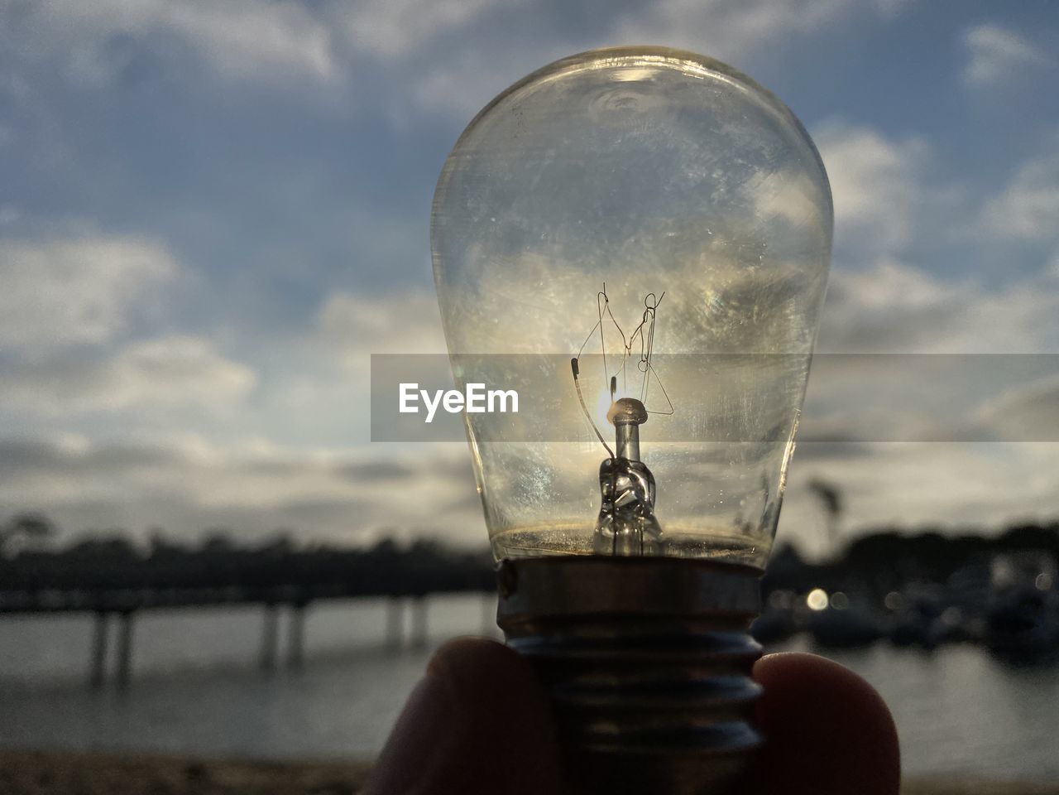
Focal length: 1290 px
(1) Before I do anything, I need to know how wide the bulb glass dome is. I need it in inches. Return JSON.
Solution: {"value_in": 1.7}
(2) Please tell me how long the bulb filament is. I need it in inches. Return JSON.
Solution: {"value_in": 1.2}
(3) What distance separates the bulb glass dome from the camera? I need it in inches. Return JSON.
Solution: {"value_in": 5.7}
